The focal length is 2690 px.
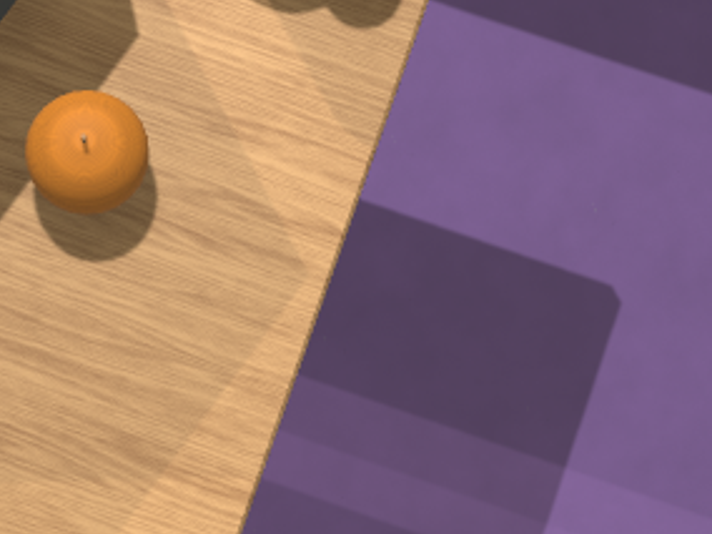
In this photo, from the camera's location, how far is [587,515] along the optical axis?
78.81 inches

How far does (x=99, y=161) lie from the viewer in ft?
4.403

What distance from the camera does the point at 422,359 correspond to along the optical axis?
2.014 metres

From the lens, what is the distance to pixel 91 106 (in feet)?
4.427
